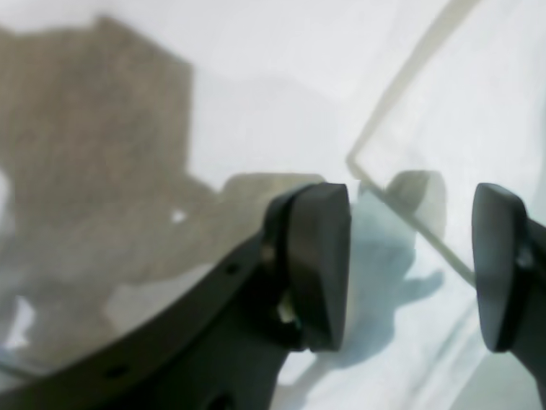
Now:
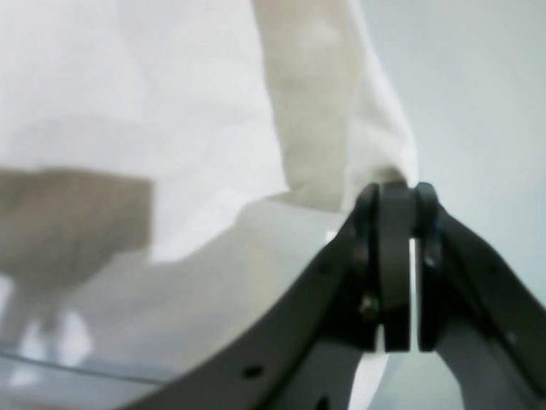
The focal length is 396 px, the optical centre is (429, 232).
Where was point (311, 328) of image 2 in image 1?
on the gripper
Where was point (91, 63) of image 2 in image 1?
[201, 53]
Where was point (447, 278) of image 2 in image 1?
on the gripper
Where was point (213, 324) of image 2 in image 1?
hidden
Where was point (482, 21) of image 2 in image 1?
out of view
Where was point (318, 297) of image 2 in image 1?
on the gripper
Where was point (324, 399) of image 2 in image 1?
on the gripper
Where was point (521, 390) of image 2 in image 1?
on the gripper
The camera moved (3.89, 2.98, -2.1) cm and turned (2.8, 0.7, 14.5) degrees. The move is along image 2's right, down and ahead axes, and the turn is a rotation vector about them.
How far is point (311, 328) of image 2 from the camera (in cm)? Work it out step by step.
In image 1: it moves with the camera, so can't triangulate
Depth by eye ~ 6.8 cm
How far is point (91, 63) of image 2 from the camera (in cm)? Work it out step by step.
In image 1: (201, 53)
Lens distortion: small
With the camera's turn undone = (201, 53) rotated by (-2.8, -0.7, -14.5) degrees = (164, 137)
Shift in y = 137 - 63 = 74 px
Pixels from centre = 137 - 232 = -95 px
Depth = (focal length * move down - pixels from centre * move ahead) / shift = (396 * 2.98 - (-95) * (-2.1)) / 74 = (1180.08 - 199.5) / 74 = 980.58 / 74 = 13.3 cm
